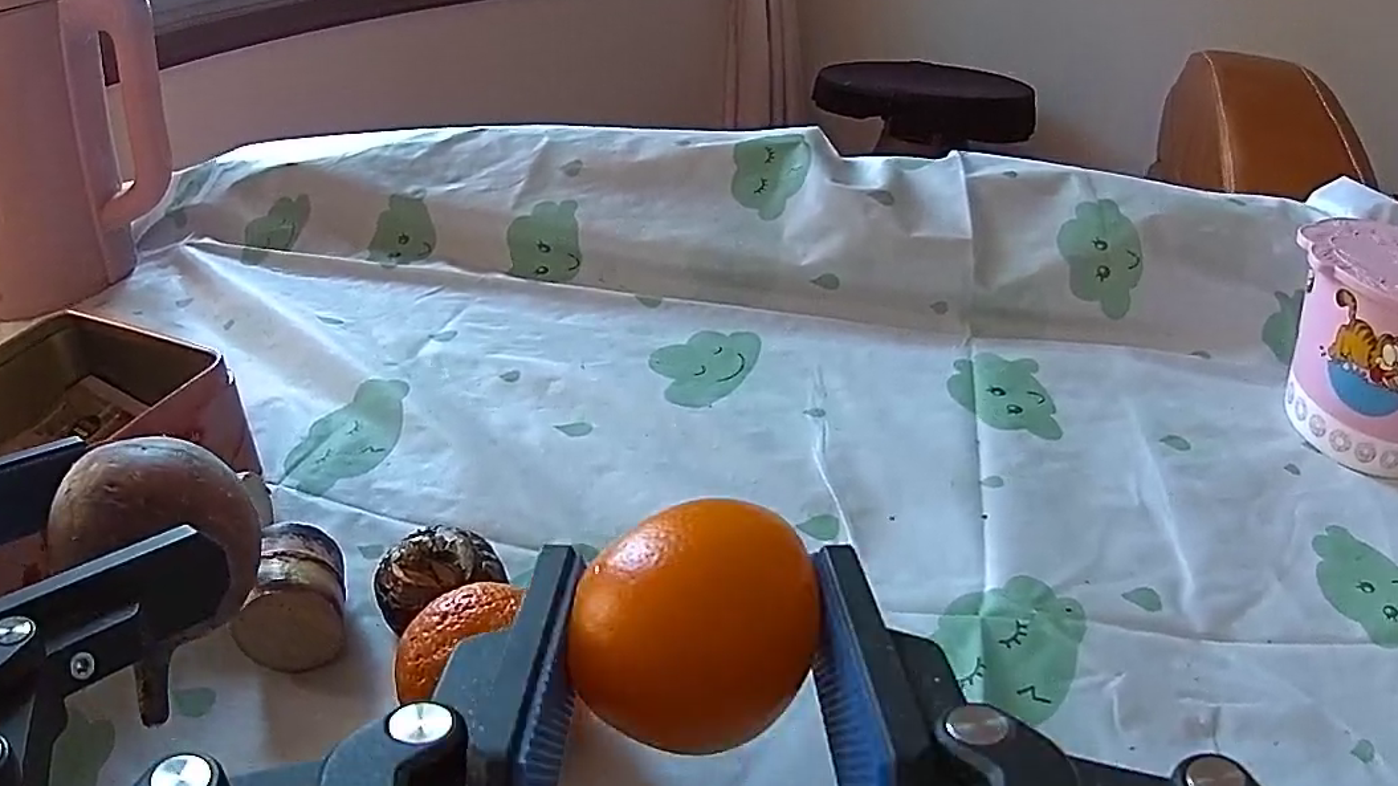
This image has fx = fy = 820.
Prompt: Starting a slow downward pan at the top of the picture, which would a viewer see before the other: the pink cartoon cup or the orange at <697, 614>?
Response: the pink cartoon cup

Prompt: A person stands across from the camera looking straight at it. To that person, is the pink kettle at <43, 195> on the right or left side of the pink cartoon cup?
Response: right

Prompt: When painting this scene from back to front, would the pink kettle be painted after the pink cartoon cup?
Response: no

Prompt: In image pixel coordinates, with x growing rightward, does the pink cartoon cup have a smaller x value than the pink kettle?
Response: no

